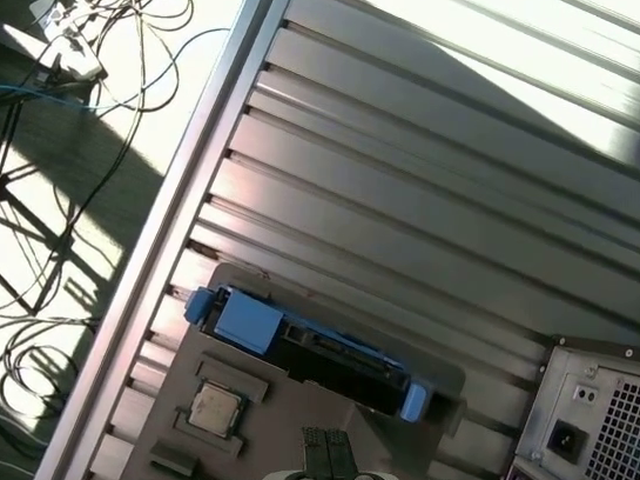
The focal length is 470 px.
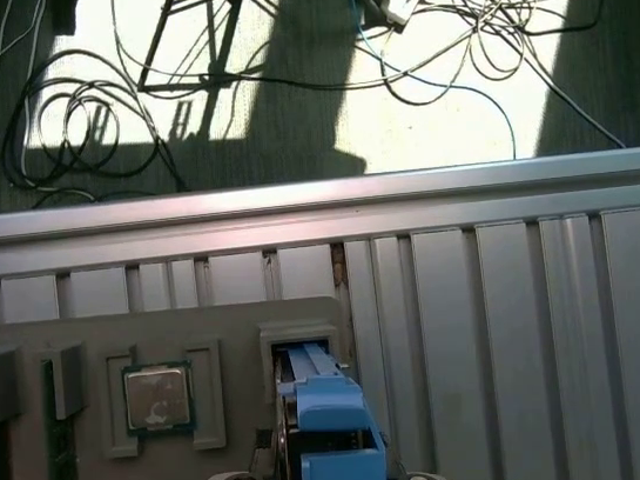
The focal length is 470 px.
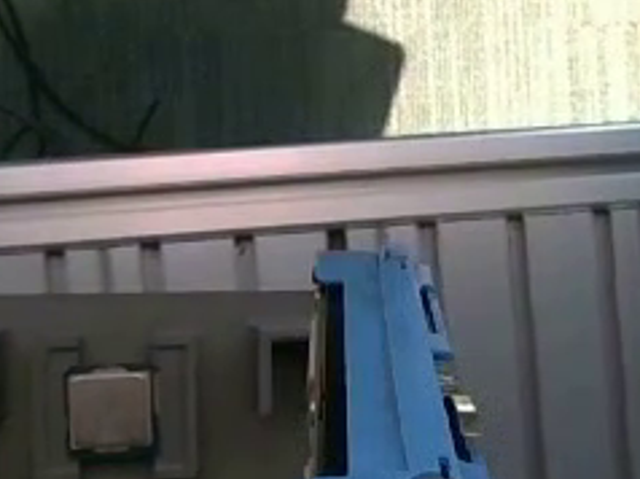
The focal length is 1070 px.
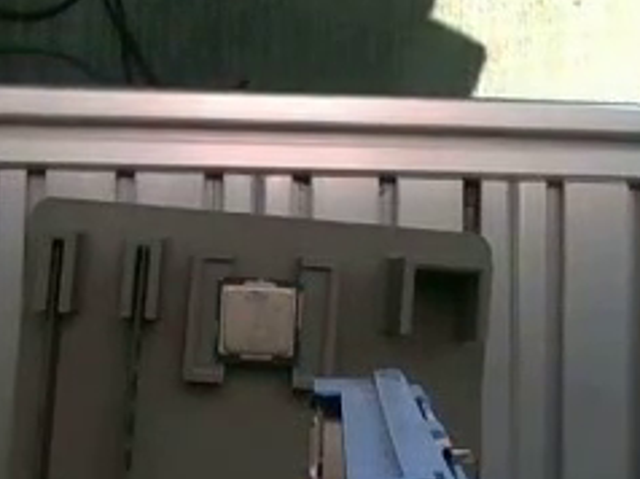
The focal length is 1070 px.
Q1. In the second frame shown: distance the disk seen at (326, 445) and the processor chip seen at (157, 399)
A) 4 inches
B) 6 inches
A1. B

